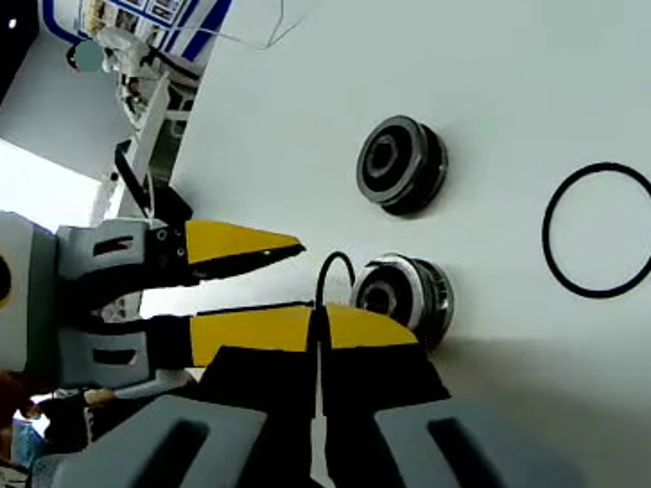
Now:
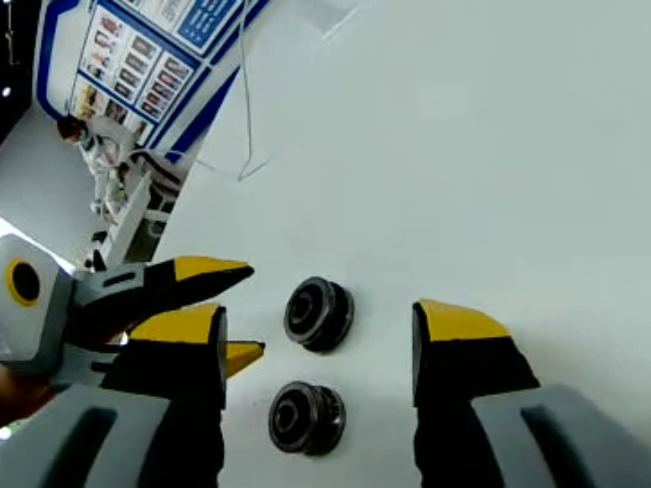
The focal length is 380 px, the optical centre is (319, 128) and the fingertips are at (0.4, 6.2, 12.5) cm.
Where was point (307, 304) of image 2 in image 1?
[390, 151]
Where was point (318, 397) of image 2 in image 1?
[421, 274]
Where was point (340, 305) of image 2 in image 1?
[432, 150]
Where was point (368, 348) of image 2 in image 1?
[476, 202]
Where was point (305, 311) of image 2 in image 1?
[388, 160]
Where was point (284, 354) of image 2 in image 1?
[361, 219]
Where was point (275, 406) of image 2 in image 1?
[359, 291]
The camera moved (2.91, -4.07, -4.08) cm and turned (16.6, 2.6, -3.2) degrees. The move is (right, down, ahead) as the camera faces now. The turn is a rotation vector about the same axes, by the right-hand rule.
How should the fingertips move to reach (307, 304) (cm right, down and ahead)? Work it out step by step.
Match in image 1: (390, 151)
Lens distortion: noticeable, but triangulation still works here
Without the rotation = (390, 151) rotated by (-16.6, -2.6, 3.2) degrees = (371, 270)
Disparity in x = 371 − 307 = 64 px
Pixels from centre = 371 − 319 = 52 px
Depth = (focal length × move right − pixels from centre × move ahead) / disparity = (380 × 2.91 − 52 × (-4.08)) / 64 = (1105.8 − (-212.16)) / 64 = 1317.96 / 64 = 20.6 cm
Right of the camera ≈ -0.7 cm
Down from the camera ≈ 10.3 cm
Offset = (right, down, depth) − fingertips = (-0.7, 10.3, 20.6) − (0.4, 6.2, 12.5) = (-1.1, 4.1, 8.1) cm
Between the fingers? no
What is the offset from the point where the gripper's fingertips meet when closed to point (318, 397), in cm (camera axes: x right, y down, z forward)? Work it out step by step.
Match in image 1: (421, 274)
Lens distortion: too large to triangulate
Depth ≈ 15.4 cm
Right of the camera ≈ -0.1 cm
Down from the camera ≈ 13.3 cm
Offset = (right, down, depth) − fingertips = (-0.1, 13.3, 15.4) − (0.4, 6.2, 12.5) = (-0.5, 7.1, 2.9) cm
Between the fingers? no
